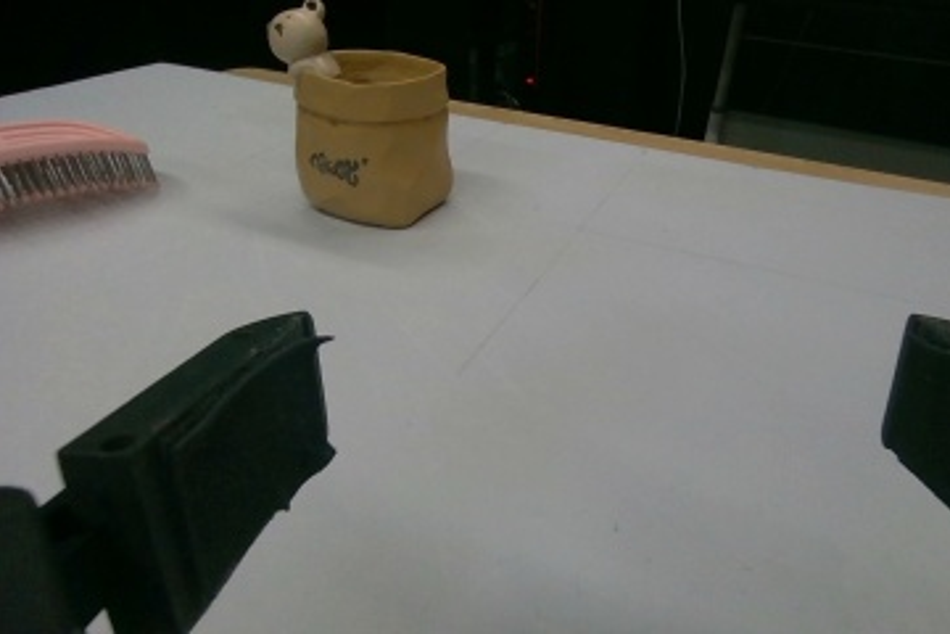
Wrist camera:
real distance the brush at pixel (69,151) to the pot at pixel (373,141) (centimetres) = 17.4
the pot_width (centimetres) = 7.8
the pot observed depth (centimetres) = 28.5
